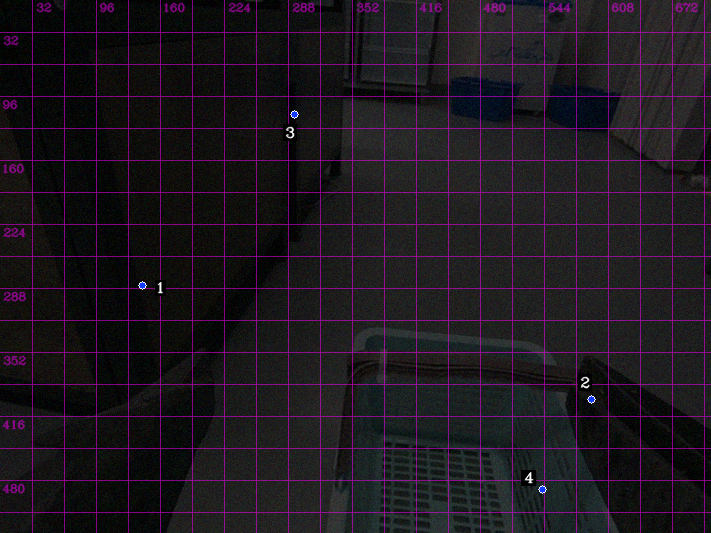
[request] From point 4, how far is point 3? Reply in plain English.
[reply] The segment joining point 4 and point 3 has a length of 0.944 metres.
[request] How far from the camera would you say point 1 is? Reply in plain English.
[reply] The range from the camera to point 1 is 0.593 metres.
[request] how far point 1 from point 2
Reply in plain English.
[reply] Measured point to point, point 1 and point 2 are 0.602 metres apart.
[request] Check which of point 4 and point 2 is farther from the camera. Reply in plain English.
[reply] Looking at point 4 and point 2, the one further back is point 4.
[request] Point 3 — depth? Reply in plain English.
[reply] The camera sees point 3 at a depth of 1.103 metres.
